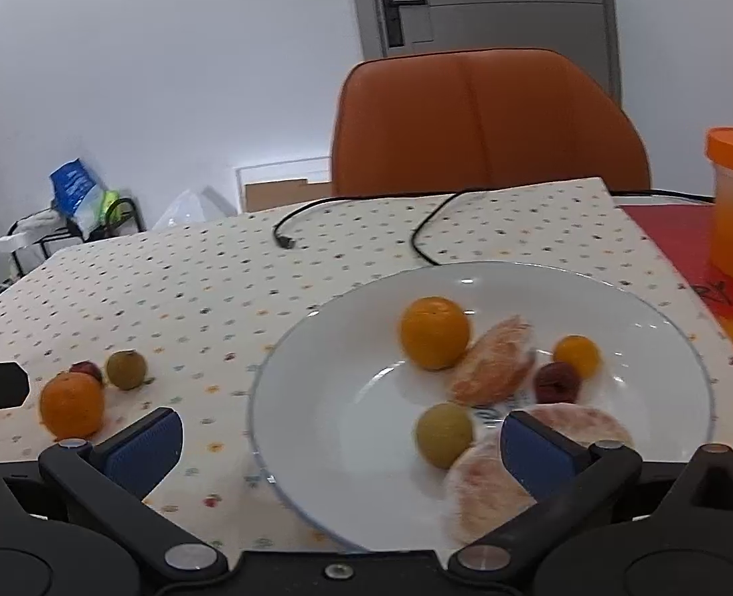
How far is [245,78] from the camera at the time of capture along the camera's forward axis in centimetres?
162.8

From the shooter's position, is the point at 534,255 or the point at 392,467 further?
the point at 534,255

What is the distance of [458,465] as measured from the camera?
187 mm

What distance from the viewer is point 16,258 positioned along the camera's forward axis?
1835mm

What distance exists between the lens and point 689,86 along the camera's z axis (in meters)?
1.028

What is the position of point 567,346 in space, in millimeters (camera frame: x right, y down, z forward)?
(103, 25, 240)

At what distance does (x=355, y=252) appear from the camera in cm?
43.3

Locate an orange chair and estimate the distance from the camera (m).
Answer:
(486,120), 0.678 m

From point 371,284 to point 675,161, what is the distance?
52.15 inches

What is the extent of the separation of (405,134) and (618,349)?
0.463m

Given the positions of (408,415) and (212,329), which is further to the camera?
(212,329)

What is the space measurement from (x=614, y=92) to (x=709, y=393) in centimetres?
168.9

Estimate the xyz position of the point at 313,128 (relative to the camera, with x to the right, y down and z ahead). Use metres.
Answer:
(-0.183, -0.599, 1.698)

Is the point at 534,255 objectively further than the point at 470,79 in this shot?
No

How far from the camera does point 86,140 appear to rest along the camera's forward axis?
5.839 feet

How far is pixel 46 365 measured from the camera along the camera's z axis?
1.100 ft

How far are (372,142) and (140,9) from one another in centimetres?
152.3

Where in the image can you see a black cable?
(286, 242)

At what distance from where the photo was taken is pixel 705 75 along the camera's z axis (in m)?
0.929

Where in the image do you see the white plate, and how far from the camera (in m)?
[325,388], 0.249 m
